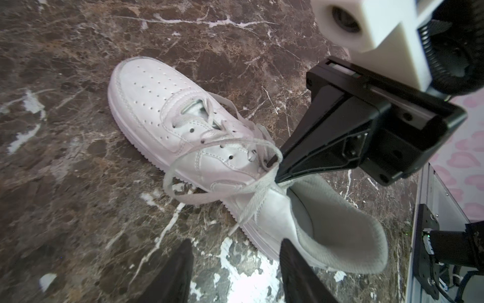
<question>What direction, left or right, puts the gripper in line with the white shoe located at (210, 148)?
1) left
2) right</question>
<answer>1</answer>
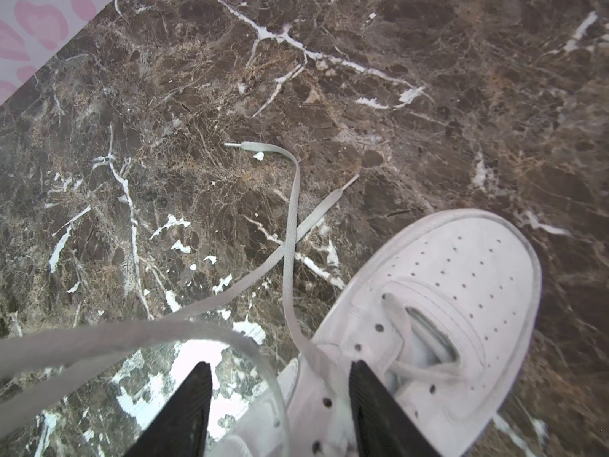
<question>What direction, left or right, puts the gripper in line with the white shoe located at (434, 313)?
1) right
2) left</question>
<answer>1</answer>
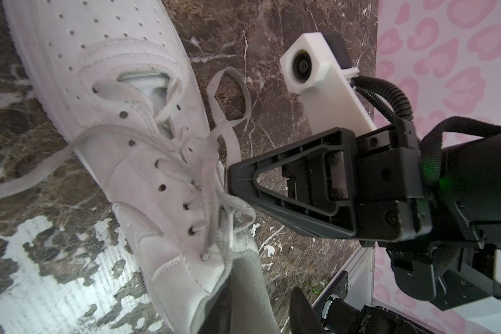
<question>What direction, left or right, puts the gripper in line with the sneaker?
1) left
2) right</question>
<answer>1</answer>
